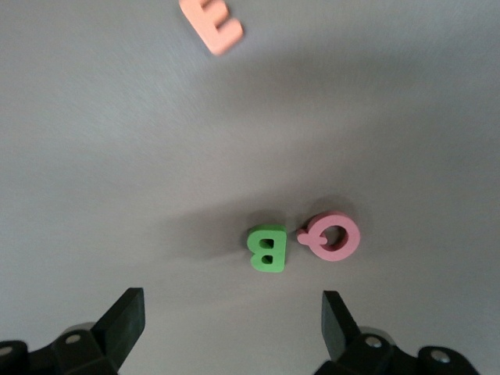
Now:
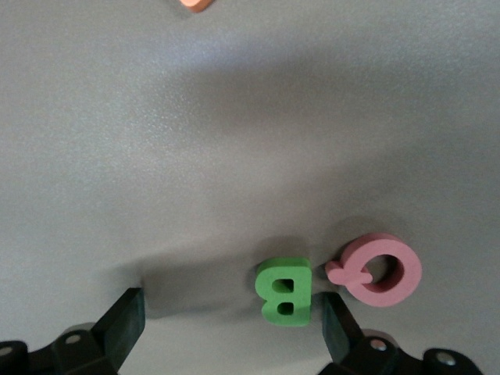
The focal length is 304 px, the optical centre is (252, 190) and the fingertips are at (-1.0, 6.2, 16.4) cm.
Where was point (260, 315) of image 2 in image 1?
[249, 262]
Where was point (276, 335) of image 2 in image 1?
[259, 277]
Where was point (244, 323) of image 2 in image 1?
[237, 269]
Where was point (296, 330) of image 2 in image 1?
[273, 275]
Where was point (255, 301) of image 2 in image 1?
[246, 253]
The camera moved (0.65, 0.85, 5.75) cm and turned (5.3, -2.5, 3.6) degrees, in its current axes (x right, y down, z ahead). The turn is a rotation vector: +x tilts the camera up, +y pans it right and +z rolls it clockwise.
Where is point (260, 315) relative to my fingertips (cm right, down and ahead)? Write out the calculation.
In image 1: (249, 262)
Lens distortion: small
Corrected for the turn = (249, 262) rotated by (-5.3, 2.5, -3.6) degrees = (268, 292)
Disparity in y = 292 - 315 = -23 px
Pixels from centre = 292 - 190 = 102 px
Depth = (focal length * move down - pixels from centre * move ahead) / disparity = (304 * 0.85 - 102 * 5.75) / (-23) = (258.4 - 586.5) / (-23) = -328.1 / (-23) = 14.3 cm
Right of the camera = (x - centre x) * depth / focal length = (260 - 252) * 14.3 / 304 = 0.4 cm
Down from the camera = (y - centre y) * depth / focal length = (315 - 190) * 14.3 / 304 = 5.9 cm
Offset = (right, down, depth) - fingertips = (0.4, 5.9, 14.3) - (-1.0, 6.2, 16.4) = (1.4, -0.3, -2.1) cm
Between the fingers? yes
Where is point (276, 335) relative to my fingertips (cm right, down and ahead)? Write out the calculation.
In image 1: (259, 277)
Lens distortion: small, but the parallax is too slight for a reliable depth
Depth: about 14.9 cm
Right of the camera = (x - centre x) * depth / focal length = (276 - 252) * 14.9 / 304 = 1.2 cm
Down from the camera = (y - centre y) * depth / focal length = (335 - 190) * 14.9 / 304 = 7.1 cm
Offset = (right, down, depth) - fingertips = (1.2, 7.1, 14.9) - (-1.0, 6.2, 16.4) = (2.2, 0.9, -1.5) cm
Between the fingers? maybe
